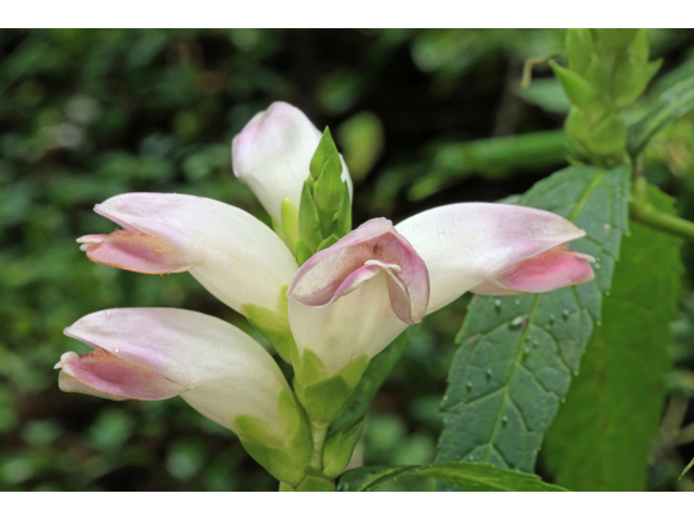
hey which is further back, the green bract at pixel column 323, row 203 or the green leaf at pixel column 532, row 333
a) the green bract b) the green leaf
b)
Looking at this picture, how long is the white flower tube at pixel column 192, row 376?
a) 3.0 centimeters b) 6.0 centimeters c) 12.3 centimeters
a)
gripper aperture needed for the white turtlehead flower at pixel column 278, row 155? Give it in centimeters.
1.4 centimeters.
